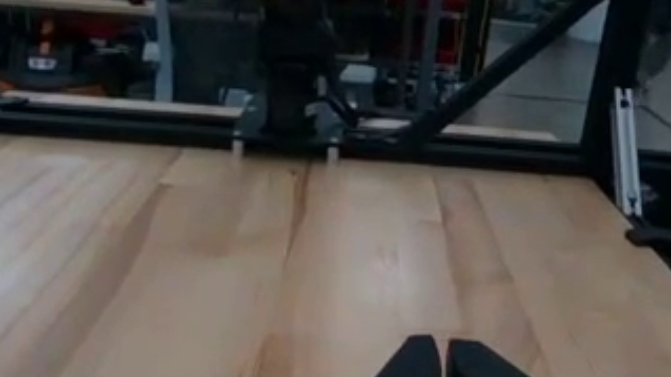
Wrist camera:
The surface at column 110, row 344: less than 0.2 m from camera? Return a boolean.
false
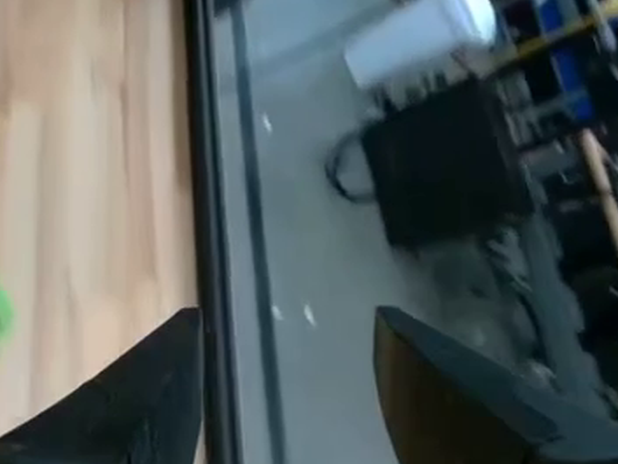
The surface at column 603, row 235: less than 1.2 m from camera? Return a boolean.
false
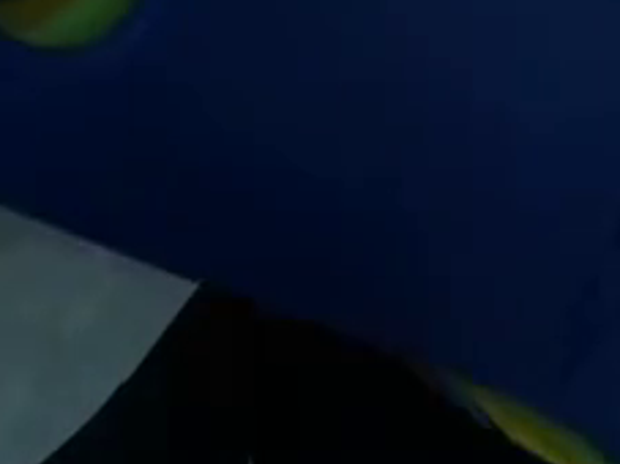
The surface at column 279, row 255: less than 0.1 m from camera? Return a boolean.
true
